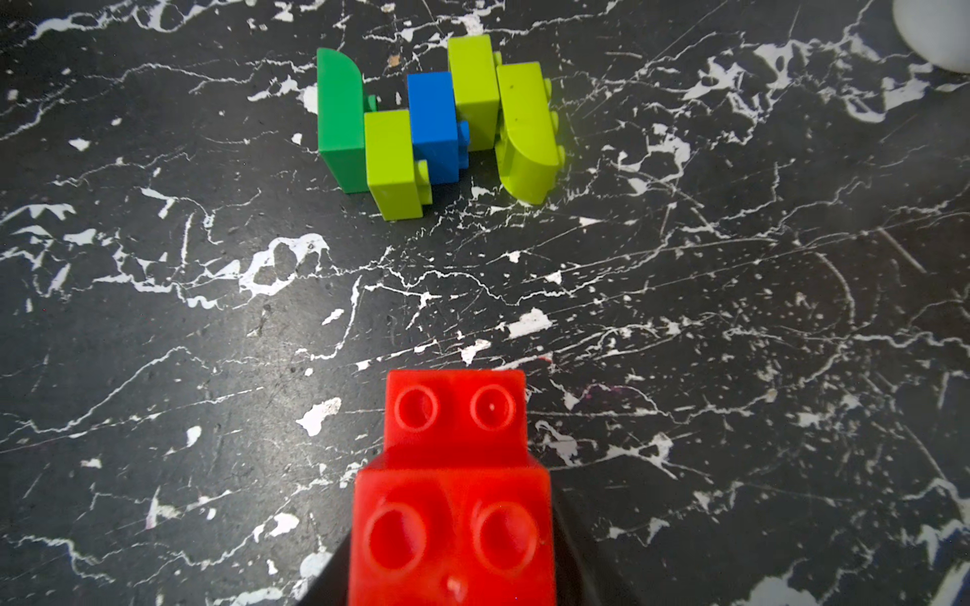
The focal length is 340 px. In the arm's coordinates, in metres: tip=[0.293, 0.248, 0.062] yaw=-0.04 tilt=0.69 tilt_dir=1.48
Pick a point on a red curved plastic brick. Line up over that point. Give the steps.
Red curved plastic brick: at (452, 506)
Where the gripper would land: (473, 501)
Offset right in the image ~ -0.005 m
Offset up in the image ~ 0.011 m
Image right, in the arm's axes = (cos(yaw), sin(yaw)) = (cos(-0.04), sin(-0.04)) = (0.999, -0.040)
Image up, in the arm's axes = (-sin(yaw), cos(yaw)) = (0.040, 0.999)
Move = offset right * image right + offset up * image up = -0.005 * (0.999, -0.040) + 0.011 * (0.040, 0.999) = (-0.005, 0.011) m
Goal = tip + move = (0.293, 0.248) + (-0.005, 0.011) = (0.288, 0.259) m
Distance to move = sqrt((-0.005)**2 + 0.011**2) = 0.012 m
Already lined up (within 0.02 m)? 0.012 < 0.02, so yes
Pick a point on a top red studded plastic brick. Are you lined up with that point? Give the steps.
Top red studded plastic brick: at (463, 409)
Where the gripper would land: (473, 501)
Offset right in the image ~ -0.004 m
Offset up in the image ~ 0.025 m
Image right, in the arm's axes = (cos(yaw), sin(yaw)) = (cos(-0.04), sin(-0.04)) = (0.999, -0.040)
Image up, in the arm's axes = (-sin(yaw), cos(yaw)) = (0.040, 0.999)
Move = offset right * image right + offset up * image up = -0.004 * (0.999, -0.040) + 0.025 * (0.040, 0.999) = (-0.003, 0.025) m
Goal = tip + move = (0.293, 0.248) + (-0.003, 0.025) = (0.290, 0.273) m
Distance to move = sqrt((-0.003)**2 + 0.025**2) = 0.025 m
Lined up (within 0.02 m)? 0.025 >= 0.02, so no
